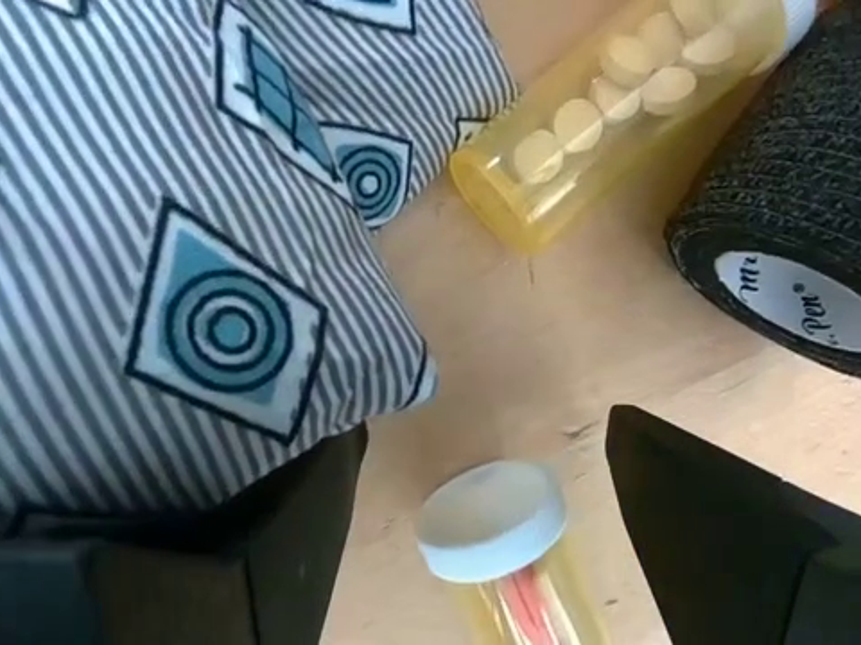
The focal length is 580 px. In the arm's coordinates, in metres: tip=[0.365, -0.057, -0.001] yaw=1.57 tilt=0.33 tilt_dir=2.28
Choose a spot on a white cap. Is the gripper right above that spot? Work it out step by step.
White cap: at (490, 549)
Spot straight below the gripper: (462, 417)
Gap right in the picture ~ 0.001 m
Gap up in the picture ~ -0.021 m
Picture right, in the arm's axes = (cos(yaw), sin(yaw)) = (cos(1.57), sin(1.57)) = (0.001, 1.000)
Picture up, in the arm's axes = (-sin(yaw), cos(yaw)) = (-1.000, 0.001)
Move = gap right * picture right + gap up * picture up = 0.001 * (0.001, 1.000) + (-0.021) * (-1.000, 0.001) = (0.021, 0.001) m
Goal = tip + move = (0.365, -0.057) + (0.021, 0.001) = (0.386, -0.056) m
Length of the move = sqrt(0.021**2 + 0.001**2) = 0.021 m
Lined up (within 0.02 m)? 0.021 >= 0.02, so no
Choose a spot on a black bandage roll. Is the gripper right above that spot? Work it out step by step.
Black bandage roll: at (842, 197)
Spot straight below the gripper: (462, 417)
Gap right in the picture ~ 0.048 m
Gap up in the picture ~ 0.041 m
Picture right, in the arm's axes = (cos(yaw), sin(yaw)) = (cos(1.57), sin(1.57)) = (0.001, 1.000)
Picture up, in the arm's axes = (-sin(yaw), cos(yaw)) = (-1.000, 0.001)
Move = gap right * picture right + gap up * picture up = 0.048 * (0.001, 1.000) + 0.041 * (-1.000, 0.001) = (-0.041, 0.048) m
Goal = tip + move = (0.365, -0.057) + (-0.041, 0.048) = (0.324, -0.009) m
Length of the move = sqrt((-0.041)**2 + 0.048**2) = 0.063 m
Lined up (within 0.02 m)? 0.063 >= 0.02, so no
